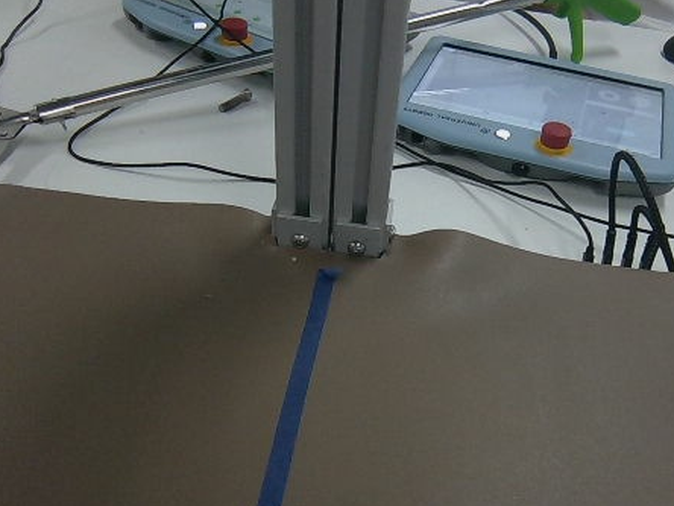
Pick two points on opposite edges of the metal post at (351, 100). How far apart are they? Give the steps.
Physical span ≈ 6.1 cm
Endpoints: (275, 100), (396, 100)
Span in the image = 396 - 275 = 121 px
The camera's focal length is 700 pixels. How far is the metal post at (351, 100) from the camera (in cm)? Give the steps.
Distance from the camera = focal length × physical span / span in the image = 700 × 6.1 / 121 = 35.3 cm
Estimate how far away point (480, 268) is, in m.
0.425
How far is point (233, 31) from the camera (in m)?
0.755
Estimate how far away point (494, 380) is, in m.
0.369
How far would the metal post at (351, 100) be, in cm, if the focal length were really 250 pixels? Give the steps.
Distance from the camera = focal length × physical span / span in the image = 250 × 6.1 / 121 = 12.6 cm
